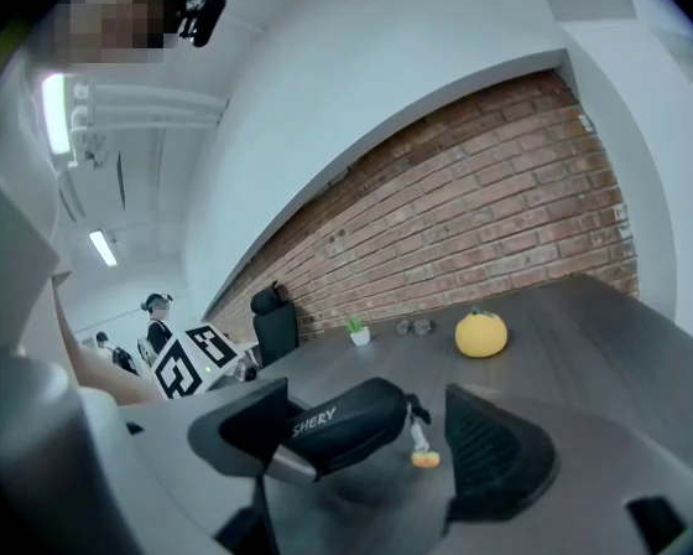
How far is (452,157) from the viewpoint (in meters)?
0.508

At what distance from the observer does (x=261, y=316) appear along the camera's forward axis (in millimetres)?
1239

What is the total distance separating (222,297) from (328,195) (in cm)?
225.4

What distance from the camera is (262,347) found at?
1.219 meters

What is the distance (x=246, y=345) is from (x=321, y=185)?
71.57 inches

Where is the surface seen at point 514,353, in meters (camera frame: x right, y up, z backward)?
(0.288, -0.129, -0.231)

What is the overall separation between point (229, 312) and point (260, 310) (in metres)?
1.385

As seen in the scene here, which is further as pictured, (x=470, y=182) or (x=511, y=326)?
(x=470, y=182)

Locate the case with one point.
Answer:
[345,425]

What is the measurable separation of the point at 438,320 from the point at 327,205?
70.5cm

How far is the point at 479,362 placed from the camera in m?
0.263

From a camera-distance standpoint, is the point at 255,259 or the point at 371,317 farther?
the point at 255,259

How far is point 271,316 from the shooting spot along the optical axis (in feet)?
3.828

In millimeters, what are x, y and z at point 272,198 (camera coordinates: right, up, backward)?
(-383, 406, -909)

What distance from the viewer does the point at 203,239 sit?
1.907 metres

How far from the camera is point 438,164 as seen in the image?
1.776ft

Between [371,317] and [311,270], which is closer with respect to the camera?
[371,317]

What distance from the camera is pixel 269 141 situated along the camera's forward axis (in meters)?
0.860
